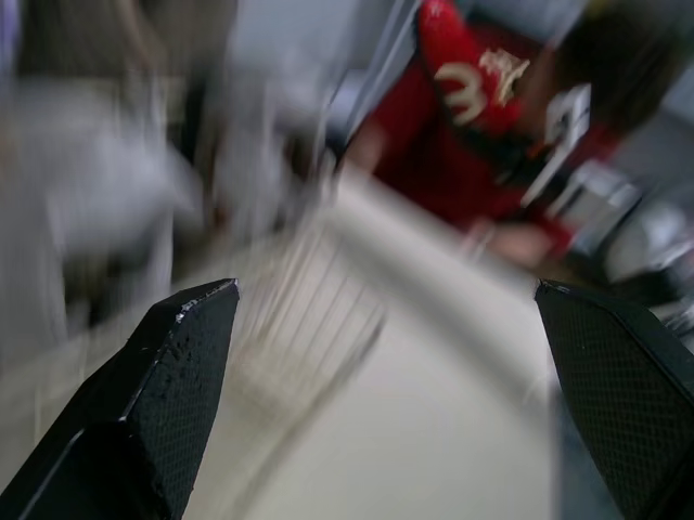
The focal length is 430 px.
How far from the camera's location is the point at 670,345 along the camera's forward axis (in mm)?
66

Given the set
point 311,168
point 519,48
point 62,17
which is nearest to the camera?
point 62,17

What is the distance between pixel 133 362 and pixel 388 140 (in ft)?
2.97

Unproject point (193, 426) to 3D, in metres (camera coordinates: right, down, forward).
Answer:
(-0.027, 0.029, 0.074)

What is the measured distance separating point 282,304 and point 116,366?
1.025ft

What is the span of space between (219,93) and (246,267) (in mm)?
76

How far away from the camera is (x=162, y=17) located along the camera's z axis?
0.532ft

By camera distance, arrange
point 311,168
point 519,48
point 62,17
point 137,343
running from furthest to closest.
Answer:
point 519,48 > point 311,168 > point 62,17 > point 137,343

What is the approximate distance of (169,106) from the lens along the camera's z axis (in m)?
0.18

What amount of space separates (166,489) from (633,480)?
0.235ft

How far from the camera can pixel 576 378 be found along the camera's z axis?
3.30 inches

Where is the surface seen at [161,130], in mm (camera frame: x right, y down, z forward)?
(-78, -54, 174)

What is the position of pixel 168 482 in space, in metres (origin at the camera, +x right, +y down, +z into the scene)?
(-0.028, 0.033, 0.064)

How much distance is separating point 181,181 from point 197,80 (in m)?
0.04

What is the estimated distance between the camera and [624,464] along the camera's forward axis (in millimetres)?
69

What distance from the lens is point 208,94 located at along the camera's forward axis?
18.2 cm

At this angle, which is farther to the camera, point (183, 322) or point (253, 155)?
point (253, 155)

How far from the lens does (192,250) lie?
0.19 m

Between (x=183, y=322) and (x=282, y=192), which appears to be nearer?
(x=183, y=322)

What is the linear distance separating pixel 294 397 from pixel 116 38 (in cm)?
24.4

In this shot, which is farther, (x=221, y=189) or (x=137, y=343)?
(x=221, y=189)

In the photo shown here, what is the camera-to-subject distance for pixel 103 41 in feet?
0.48

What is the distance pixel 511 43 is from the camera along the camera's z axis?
0.87 metres
